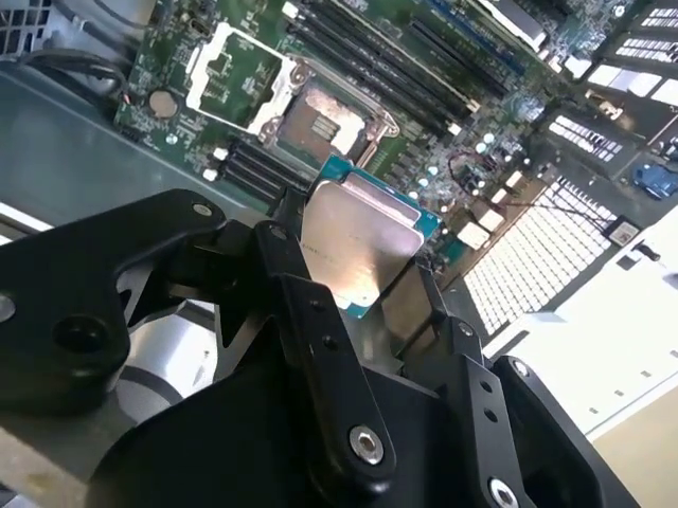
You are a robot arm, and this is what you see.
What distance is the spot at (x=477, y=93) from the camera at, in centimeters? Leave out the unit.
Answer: 31.6
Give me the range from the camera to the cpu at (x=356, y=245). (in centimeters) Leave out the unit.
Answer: 14.2
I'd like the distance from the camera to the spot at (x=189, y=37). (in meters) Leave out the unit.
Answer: 0.301
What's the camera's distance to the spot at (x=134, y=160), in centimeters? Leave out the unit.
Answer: 33.1
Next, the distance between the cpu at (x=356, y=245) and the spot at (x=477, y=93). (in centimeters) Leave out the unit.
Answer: 23.3
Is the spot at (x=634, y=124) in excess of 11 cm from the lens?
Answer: Yes.
